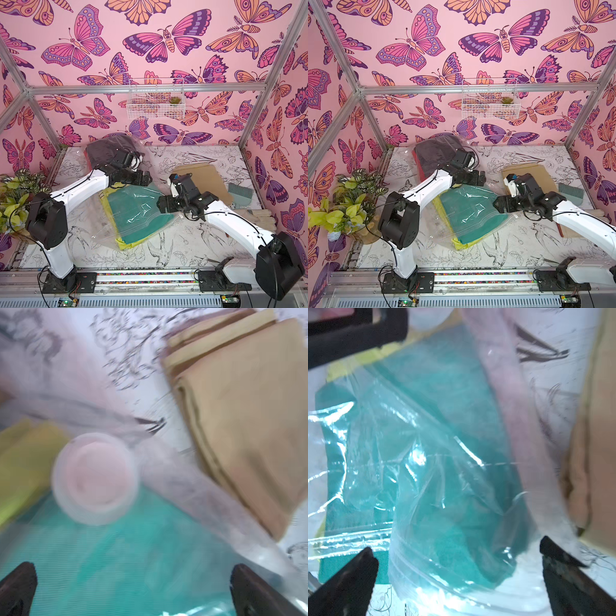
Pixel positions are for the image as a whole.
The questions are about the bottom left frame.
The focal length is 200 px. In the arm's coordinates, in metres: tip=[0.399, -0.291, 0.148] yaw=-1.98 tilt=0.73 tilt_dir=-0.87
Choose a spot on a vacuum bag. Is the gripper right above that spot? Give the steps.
Vacuum bag: at (74, 387)
Going straight down, the gripper lands at: (89, 532)
Error right in the image ~ -0.022 m
Error up in the image ~ 0.152 m
Image right, in the arm's axes = (cos(yaw), sin(yaw)) = (cos(-1.98), sin(-1.98)) = (-0.398, -0.917)
Image up, in the arm's axes = (-sin(yaw), cos(yaw)) = (0.917, -0.398)
Move = error right * image right + error up * image up = -0.022 * (-0.398, -0.917) + 0.152 * (0.917, -0.398) = (0.148, -0.040) m
Goal = tip + move = (0.399, -0.291) + (0.148, -0.040) = (0.547, -0.331) m
Distance to move = sqrt(0.148**2 + (-0.040)**2) = 0.153 m
Lined up (within 0.02 m)? 0.153 >= 0.02, so no
